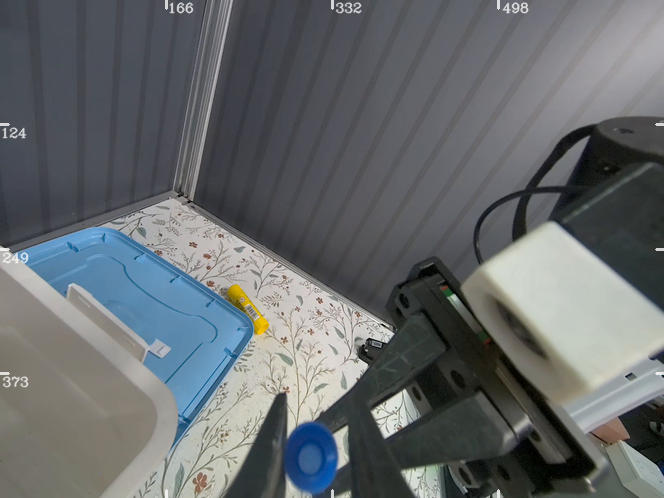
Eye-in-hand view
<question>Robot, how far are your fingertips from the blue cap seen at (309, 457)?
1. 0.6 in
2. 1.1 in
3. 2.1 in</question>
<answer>1</answer>
